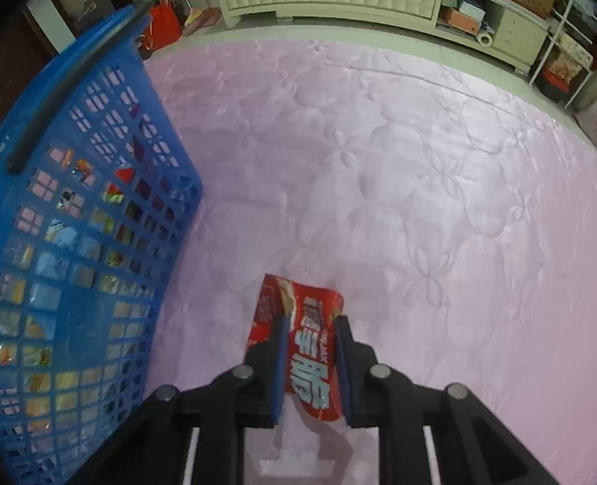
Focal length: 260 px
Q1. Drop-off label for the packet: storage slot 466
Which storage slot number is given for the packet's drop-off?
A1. The packet should go to storage slot 466.

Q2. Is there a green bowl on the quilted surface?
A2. No, there isn't one.

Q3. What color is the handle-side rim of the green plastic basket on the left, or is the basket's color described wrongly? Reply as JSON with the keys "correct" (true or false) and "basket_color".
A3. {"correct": false, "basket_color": "blue"}

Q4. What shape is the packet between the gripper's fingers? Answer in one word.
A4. Rectangular

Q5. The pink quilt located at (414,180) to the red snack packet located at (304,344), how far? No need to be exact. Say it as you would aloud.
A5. one hundred twenty millimetres

